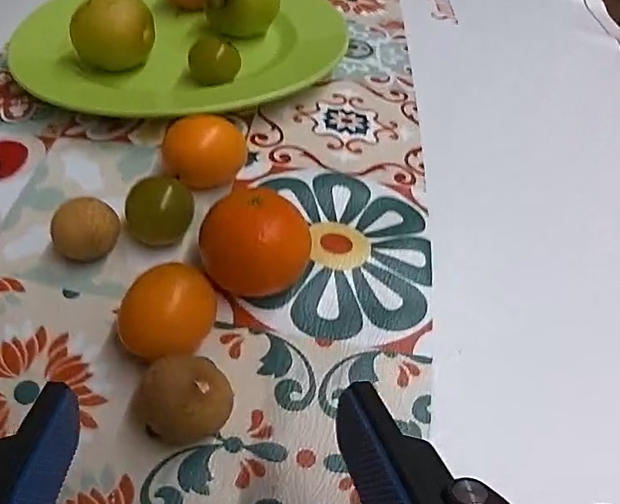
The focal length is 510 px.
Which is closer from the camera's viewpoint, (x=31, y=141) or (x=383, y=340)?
(x=383, y=340)

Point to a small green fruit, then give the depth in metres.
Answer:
(213, 60), 0.262 metres

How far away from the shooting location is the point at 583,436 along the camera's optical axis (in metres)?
0.177

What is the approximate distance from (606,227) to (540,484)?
6.23 inches

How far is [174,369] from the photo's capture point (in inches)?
5.79

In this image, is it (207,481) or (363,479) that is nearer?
(363,479)

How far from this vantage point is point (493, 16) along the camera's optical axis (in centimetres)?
43.1

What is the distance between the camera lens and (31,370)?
0.162 m

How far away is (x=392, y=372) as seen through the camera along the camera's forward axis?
18.5 cm

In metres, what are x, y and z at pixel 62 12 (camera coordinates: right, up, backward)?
(-0.171, 0.176, -0.309)

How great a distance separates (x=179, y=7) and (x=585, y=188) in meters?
0.302

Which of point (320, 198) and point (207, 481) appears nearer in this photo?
point (207, 481)

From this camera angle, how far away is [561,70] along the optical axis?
37.9 centimetres

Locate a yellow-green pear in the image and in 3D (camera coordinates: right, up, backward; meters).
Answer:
[110, 31], at (-0.106, 0.124, -0.250)

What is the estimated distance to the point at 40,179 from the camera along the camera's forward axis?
0.733ft

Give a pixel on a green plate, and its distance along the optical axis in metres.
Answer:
(317,37), 0.308 metres

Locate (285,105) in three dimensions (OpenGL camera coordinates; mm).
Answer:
(-12, 83, -282)

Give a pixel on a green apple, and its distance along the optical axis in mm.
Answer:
[241,0], 289 mm

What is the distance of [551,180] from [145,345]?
0.785 ft

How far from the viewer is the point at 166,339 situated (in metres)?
0.156

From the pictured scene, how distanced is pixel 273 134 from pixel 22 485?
219mm
